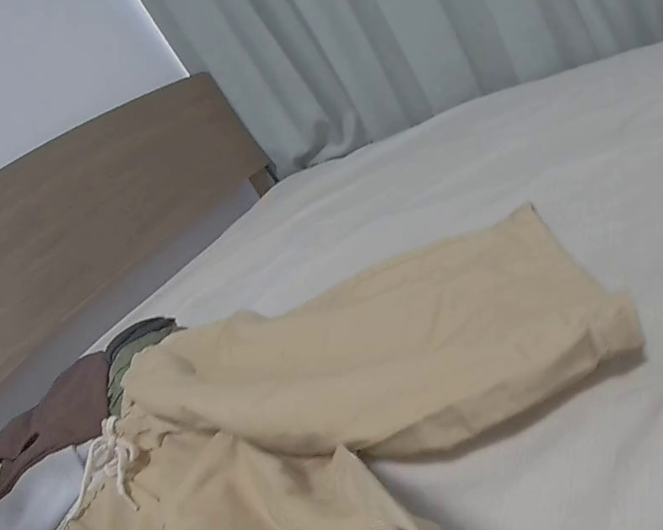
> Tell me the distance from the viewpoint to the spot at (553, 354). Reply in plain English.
Looks like 164 mm.
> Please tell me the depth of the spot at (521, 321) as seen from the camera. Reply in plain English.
Estimated at 212 mm.
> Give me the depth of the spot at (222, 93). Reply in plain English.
The depth is 1471 mm.
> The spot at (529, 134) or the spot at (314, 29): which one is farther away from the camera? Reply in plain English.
The spot at (314, 29) is the more distant one.
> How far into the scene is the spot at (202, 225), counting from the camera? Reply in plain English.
About 1329 mm.
